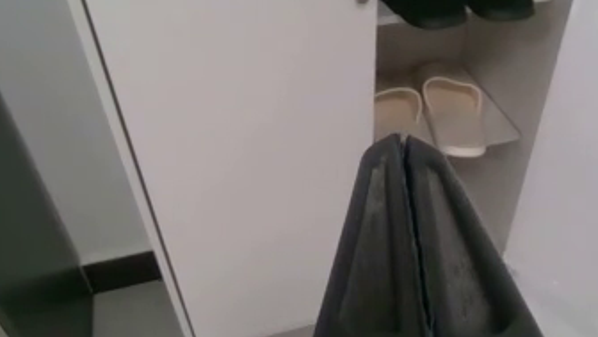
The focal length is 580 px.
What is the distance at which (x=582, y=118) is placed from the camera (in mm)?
608

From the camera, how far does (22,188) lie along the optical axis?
0.755 meters

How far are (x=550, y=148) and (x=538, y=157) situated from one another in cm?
2.3

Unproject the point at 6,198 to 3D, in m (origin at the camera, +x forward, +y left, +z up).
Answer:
(0.696, 0.331, -0.035)

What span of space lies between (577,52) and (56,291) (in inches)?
27.84

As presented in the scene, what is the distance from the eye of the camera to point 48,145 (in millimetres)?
798

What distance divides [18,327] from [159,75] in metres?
0.347

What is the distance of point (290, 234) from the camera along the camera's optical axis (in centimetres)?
64.8

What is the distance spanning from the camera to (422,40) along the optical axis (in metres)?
0.821

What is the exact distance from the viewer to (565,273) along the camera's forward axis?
0.732 metres

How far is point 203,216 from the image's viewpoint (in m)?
0.600

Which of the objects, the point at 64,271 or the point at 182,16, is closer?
the point at 182,16

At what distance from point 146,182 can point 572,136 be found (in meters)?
0.456

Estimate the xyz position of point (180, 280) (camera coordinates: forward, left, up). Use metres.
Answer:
(0.651, 0.128, -0.123)

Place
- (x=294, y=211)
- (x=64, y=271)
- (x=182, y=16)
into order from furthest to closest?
(x=64, y=271)
(x=294, y=211)
(x=182, y=16)

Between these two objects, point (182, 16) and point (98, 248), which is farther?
point (98, 248)

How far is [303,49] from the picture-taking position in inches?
19.95

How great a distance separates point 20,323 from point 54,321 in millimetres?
113

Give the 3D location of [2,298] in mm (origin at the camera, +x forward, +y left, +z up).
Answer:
(627, 303, -134)

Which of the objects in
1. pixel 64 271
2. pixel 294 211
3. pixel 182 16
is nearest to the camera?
pixel 182 16

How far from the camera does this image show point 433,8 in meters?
0.573

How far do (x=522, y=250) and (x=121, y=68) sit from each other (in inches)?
22.20

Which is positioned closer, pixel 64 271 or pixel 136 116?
pixel 136 116
